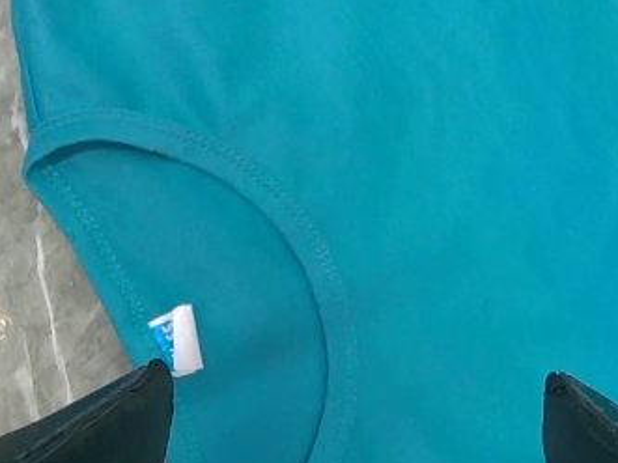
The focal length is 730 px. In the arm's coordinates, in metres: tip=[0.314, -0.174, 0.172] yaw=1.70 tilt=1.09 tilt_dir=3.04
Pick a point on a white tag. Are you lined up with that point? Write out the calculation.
White tag: pixel (176, 336)
Spot straight below the gripper: (208, 399)
Offset right in the image ≈ -0.014 m
Offset up in the image ≈ 0.024 m
Image right, in the arm's axes = (cos(yaw), sin(yaw)) = (cos(1.70), sin(1.70)) = (-0.129, 0.992)
Image up, in the arm's axes = (-sin(yaw), cos(yaw)) = (-0.992, -0.129)
Move = offset right · image right + offset up · image up = -0.014 · (-0.129, 0.992) + 0.024 · (-0.992, -0.129) = (-0.022, -0.017) m
Target = tip + move = (0.314, -0.174) + (-0.022, -0.017) = (0.292, -0.191) m
Distance to move = √((-0.022)² + (-0.017)²) = 0.028 m
Lined up (within 0.02 m)? 0.028 ≥ 0.02, so no
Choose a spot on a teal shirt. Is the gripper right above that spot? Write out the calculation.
Teal shirt: pixel (458, 126)
Spot straight below the gripper: (208, 399)
Offset right in the image ≈ 0.110 m
Offset up in the image ≈ 0.132 m
Image right, in the arm's axes = (cos(yaw), sin(yaw)) = (cos(1.70), sin(1.70)) = (-0.129, 0.992)
Image up, in the arm's axes = (-sin(yaw), cos(yaw)) = (-0.992, -0.129)
Move = offset right · image right + offset up · image up = 0.110 · (-0.129, 0.992) + 0.132 · (-0.992, -0.129) = (-0.145, 0.092) m
Target = tip + move = (0.314, -0.174) + (-0.145, 0.092) = (0.169, -0.082) m
Distance to move = √((-0.145)² + 0.092²) = 0.172 m
Lined up (within 0.02 m)? 0.172 ≥ 0.02, so no
